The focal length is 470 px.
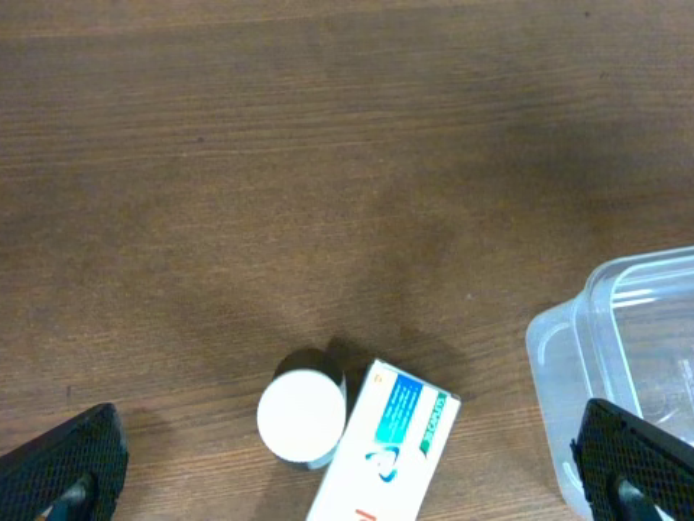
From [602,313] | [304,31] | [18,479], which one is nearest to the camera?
[18,479]

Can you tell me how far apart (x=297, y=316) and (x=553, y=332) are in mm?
153

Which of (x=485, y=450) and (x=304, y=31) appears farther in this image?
(x=304, y=31)

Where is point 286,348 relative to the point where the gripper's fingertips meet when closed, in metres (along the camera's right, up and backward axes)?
(-0.036, -0.017, -0.179)

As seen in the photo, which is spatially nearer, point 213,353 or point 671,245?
point 213,353

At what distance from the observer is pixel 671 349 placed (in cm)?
28.0

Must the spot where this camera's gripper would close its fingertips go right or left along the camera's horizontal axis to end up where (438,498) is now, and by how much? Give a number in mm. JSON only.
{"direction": "right", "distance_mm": 49}

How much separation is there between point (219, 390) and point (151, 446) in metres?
0.05

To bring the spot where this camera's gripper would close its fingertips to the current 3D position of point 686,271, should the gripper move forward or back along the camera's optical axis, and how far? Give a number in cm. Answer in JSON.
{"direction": "forward", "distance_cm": 9.1}

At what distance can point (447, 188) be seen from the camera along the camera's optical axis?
305mm

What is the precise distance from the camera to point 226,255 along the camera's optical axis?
28.8 cm

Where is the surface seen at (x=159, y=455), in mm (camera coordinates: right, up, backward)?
(-102, -106, -256)

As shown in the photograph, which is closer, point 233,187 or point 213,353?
point 213,353

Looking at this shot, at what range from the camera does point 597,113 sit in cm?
32.5

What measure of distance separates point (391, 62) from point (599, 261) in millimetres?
194

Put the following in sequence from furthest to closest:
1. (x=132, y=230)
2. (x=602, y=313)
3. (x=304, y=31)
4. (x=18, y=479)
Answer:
(x=304, y=31) → (x=132, y=230) → (x=602, y=313) → (x=18, y=479)

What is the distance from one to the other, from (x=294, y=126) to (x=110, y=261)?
0.14 metres

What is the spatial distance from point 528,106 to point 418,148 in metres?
0.09

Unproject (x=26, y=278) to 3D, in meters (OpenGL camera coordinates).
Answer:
(-0.190, -0.011, -0.280)

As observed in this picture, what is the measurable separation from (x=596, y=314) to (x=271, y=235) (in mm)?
186

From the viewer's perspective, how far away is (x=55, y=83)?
1.042ft

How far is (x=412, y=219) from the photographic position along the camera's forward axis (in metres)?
0.30

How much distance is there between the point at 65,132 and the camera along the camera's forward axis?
308 mm

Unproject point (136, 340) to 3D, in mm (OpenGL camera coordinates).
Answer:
(-121, -46, -272)

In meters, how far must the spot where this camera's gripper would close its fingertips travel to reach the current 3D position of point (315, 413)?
0.07

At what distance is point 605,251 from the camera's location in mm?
297

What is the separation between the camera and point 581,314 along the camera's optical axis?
19.2 cm
